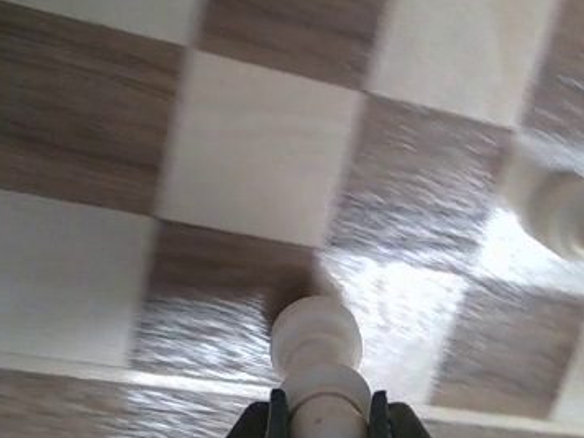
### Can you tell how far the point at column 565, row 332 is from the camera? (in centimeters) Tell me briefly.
It's 13.4 cm away.

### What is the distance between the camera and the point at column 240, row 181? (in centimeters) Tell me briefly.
Close to 11.4 cm.

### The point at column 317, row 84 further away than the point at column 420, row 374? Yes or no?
no

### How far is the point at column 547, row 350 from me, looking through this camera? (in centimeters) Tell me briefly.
That's 13.5 cm.

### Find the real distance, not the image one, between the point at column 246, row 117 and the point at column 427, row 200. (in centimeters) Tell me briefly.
About 3.7 cm.

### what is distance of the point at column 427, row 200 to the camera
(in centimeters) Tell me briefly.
12.0 cm or so.

